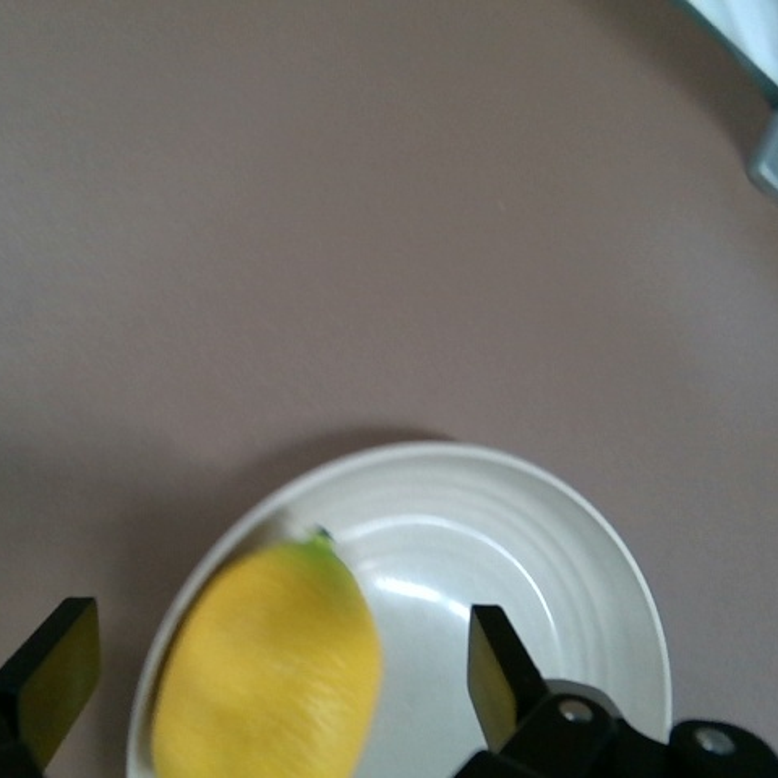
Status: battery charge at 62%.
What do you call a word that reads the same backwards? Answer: A palindrome
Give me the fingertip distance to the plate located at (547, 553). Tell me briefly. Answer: The gap from the gripper tips to the plate located at (547, 553) is around 12.3cm.
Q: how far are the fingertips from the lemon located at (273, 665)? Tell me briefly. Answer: The gap between the jaw tips and the lemon located at (273, 665) is about 0.8cm.
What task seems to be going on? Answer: The gripper seems to be picking up or placing a yellow fruit at a white dish.
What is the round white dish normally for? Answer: Holding or serving food
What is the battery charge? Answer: The battery charge is 62%.
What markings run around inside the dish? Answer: Faint concentric rings
